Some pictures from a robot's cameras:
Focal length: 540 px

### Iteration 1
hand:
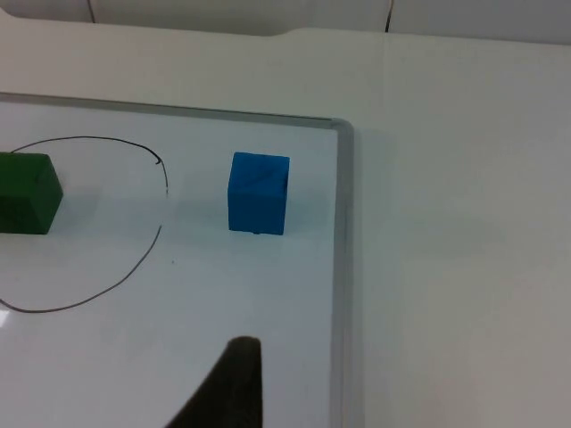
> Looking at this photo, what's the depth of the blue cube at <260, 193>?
17.4 in
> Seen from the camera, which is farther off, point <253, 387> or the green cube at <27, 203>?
The green cube at <27, 203>
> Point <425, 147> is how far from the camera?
22.3 in

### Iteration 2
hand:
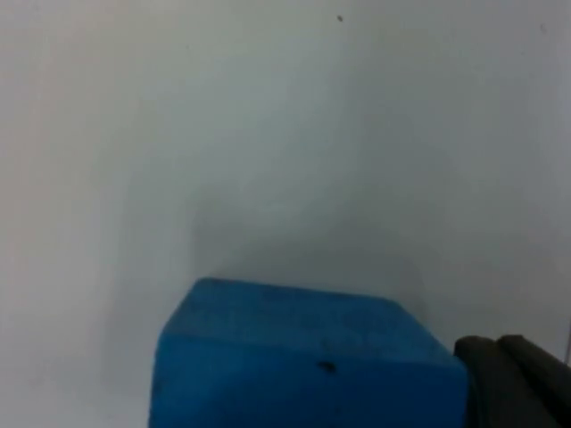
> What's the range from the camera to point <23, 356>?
5.5 in
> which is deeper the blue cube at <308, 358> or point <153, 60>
Point <153, 60>

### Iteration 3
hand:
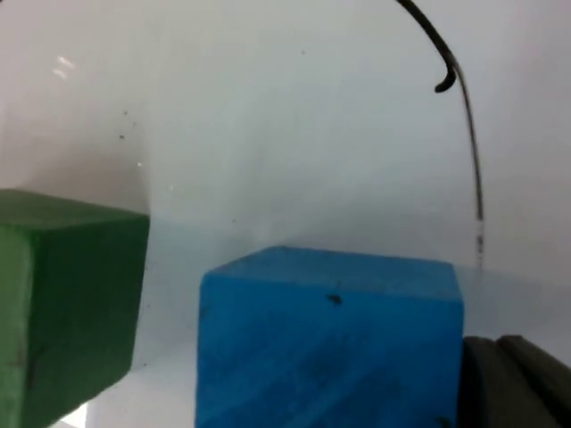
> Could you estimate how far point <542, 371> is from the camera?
3.9 in
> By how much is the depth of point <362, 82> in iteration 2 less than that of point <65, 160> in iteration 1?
15.7 in
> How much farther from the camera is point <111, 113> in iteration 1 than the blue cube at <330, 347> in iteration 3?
19.0 in

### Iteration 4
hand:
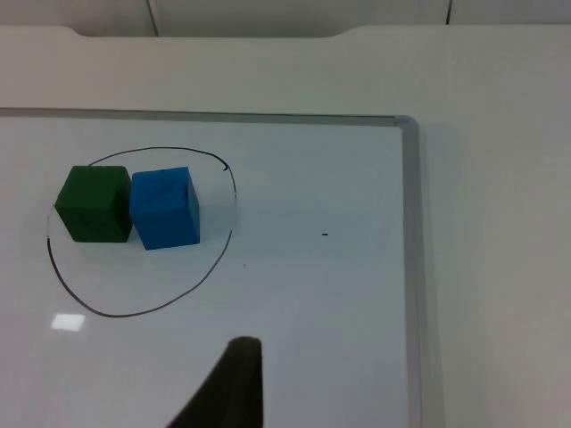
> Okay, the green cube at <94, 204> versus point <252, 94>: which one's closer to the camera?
The green cube at <94, 204>
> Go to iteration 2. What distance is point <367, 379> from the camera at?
3.6 in
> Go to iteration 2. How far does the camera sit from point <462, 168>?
5.4 in
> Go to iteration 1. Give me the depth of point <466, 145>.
22.5 in
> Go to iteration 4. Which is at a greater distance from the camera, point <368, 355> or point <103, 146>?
Point <103, 146>
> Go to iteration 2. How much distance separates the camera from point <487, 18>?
5.3 in
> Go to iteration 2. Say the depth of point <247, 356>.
3.6 in
